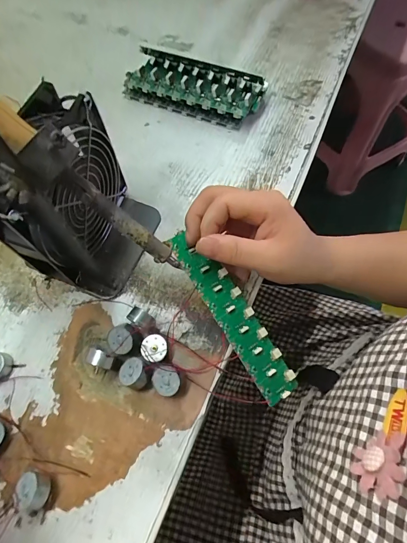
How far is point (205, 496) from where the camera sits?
40.7cm

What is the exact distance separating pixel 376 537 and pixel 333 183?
1.124 m

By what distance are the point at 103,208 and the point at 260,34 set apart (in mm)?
437

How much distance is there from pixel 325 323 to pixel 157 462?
1.127 feet

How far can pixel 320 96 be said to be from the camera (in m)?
0.400

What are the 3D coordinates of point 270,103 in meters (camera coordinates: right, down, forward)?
(0.083, -0.208, 0.394)

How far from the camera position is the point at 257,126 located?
38.1 centimetres

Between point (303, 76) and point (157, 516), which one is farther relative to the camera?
point (303, 76)

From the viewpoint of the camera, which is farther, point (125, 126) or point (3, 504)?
point (125, 126)

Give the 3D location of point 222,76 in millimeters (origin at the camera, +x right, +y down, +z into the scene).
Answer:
(23, -236, 388)

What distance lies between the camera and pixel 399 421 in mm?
191

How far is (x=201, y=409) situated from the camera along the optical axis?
25.7 centimetres

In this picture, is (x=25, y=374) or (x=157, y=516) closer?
(x=157, y=516)

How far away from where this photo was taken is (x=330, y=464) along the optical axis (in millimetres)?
223

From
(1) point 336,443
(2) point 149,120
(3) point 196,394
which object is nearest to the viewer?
(1) point 336,443

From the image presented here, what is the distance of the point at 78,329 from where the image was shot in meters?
0.289

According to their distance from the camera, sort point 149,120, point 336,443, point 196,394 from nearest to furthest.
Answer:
point 336,443
point 196,394
point 149,120

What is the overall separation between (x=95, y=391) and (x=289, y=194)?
27.3cm

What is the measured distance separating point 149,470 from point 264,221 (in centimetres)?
21.1

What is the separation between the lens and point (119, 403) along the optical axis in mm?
262

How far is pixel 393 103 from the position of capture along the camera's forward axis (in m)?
0.849

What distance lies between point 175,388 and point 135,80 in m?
0.359

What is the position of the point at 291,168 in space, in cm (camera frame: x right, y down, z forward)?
(9.9, -11.5, 35.5)
